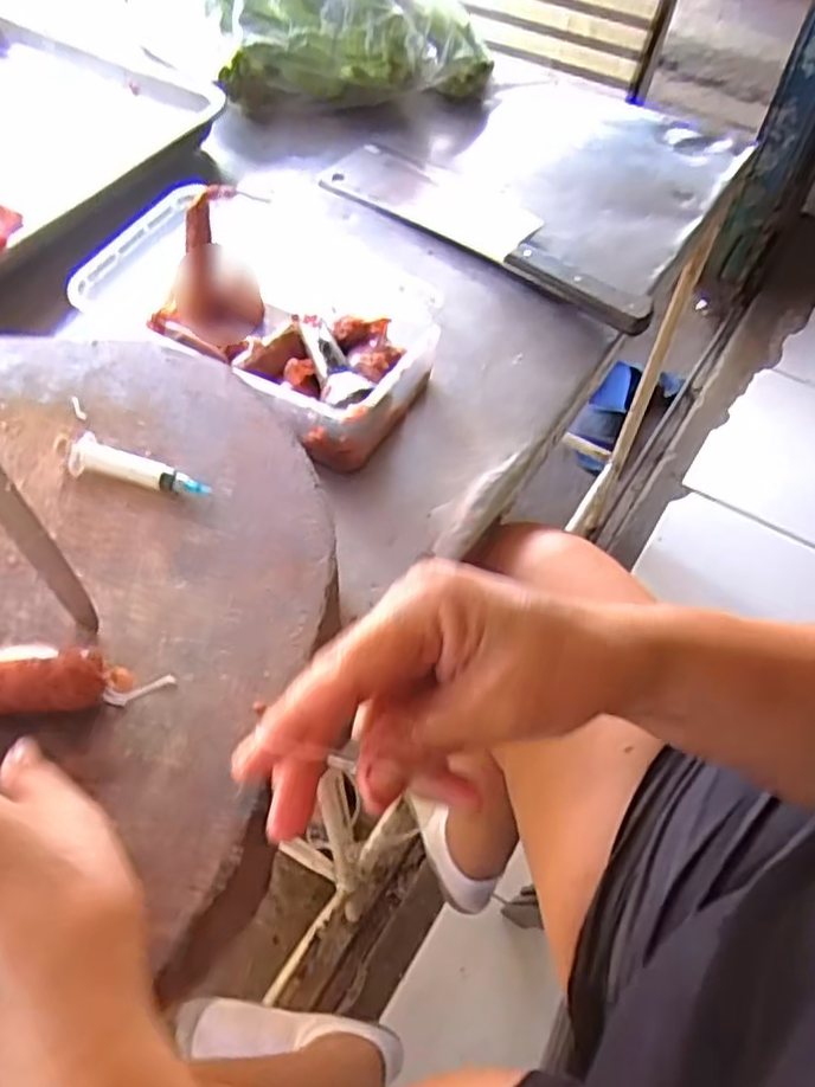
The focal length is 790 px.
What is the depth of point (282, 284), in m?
0.579
